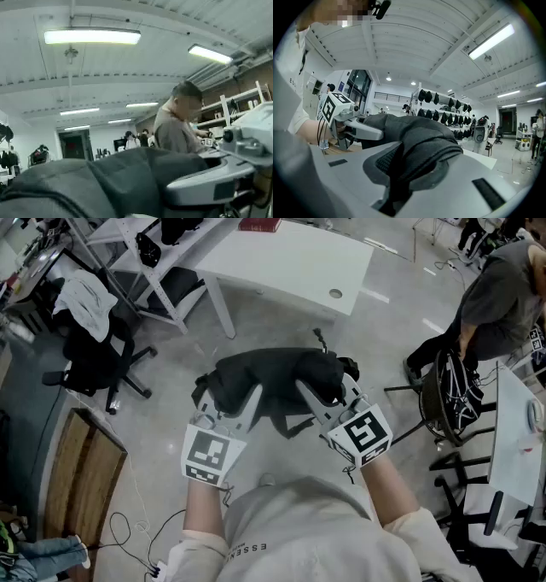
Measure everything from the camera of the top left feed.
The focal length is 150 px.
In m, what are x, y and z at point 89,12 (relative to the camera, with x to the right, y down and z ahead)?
(-0.504, -1.155, 1.585)

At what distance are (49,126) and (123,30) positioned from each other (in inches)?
169.41

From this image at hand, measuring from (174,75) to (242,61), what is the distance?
1.881m

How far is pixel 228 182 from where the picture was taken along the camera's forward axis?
0.434 feet

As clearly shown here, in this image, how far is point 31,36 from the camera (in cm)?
179.1

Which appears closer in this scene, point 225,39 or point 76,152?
point 225,39

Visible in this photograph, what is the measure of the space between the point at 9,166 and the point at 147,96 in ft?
14.779

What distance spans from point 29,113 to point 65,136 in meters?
1.551

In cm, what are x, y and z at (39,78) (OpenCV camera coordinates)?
(-206.4, -74.6, 284.6)

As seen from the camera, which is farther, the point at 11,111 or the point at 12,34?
the point at 11,111

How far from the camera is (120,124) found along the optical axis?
579.4 centimetres

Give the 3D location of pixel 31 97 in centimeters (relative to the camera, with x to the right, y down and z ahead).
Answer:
(-278.5, -43.1, 344.4)

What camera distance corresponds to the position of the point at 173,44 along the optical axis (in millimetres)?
2993

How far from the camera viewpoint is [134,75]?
3.945 m

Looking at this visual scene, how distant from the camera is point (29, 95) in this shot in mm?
3309

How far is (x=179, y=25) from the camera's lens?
212.7 cm

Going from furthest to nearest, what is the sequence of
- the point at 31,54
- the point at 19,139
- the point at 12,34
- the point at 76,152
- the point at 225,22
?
the point at 76,152 > the point at 19,139 > the point at 225,22 > the point at 31,54 > the point at 12,34

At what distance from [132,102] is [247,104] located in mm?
3372

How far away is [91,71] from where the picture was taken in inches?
129.67

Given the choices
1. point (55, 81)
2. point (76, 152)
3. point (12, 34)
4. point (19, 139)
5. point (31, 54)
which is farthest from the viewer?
point (76, 152)

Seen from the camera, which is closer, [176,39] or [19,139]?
[176,39]

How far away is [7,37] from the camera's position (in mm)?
1592

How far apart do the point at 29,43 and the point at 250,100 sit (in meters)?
4.778
